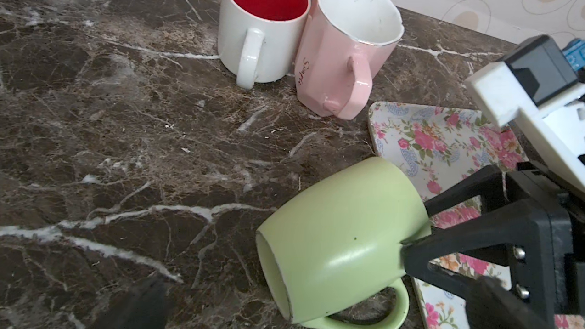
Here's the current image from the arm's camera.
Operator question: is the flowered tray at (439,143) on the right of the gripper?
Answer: yes
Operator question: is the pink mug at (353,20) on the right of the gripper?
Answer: yes
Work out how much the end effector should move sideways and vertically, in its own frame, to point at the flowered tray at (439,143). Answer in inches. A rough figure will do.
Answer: 6 in right; 4 in down
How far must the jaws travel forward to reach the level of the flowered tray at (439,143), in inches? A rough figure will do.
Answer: 10 in
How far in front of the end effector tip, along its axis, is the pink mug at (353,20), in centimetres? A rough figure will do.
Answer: 26 cm
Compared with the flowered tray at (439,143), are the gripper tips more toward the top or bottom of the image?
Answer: bottom
